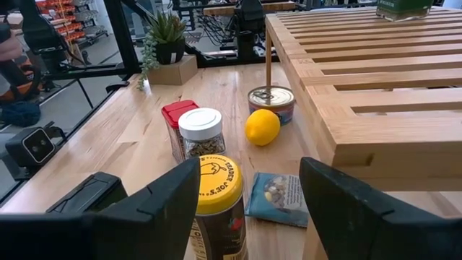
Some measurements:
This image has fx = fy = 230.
> Is it necessary for the tin near column 271, row 97 to move right to become aligned with the motionless gripper?
A: Yes B: No
B
> i want the tin near column 271, row 97 where the white-lidded jar near column 199, row 122 is. how far left/right, up/down and forward/back in camera terms?
A: right 10.4 cm / down 5.0 cm / back 17.9 cm B: left 10.4 cm / down 5.0 cm / back 17.9 cm C: right 10.4 cm / up 5.0 cm / back 17.9 cm D: left 10.4 cm / up 5.0 cm / back 17.9 cm
B
> which way do i move the gripper sideways to line up with the yellow-lidded jar near column 217, row 235?
A: left B: right
A
> Relative to the camera, is the tin near column 271, row 97 closer or farther than the yellow-lidded jar near column 217, row 235?
A: farther B: closer
A
> Picture-wise, does getting the tin near column 271, row 97 to the yellow-lidded jar near column 217, row 235 require moving it down or up?
A: up B: down
B
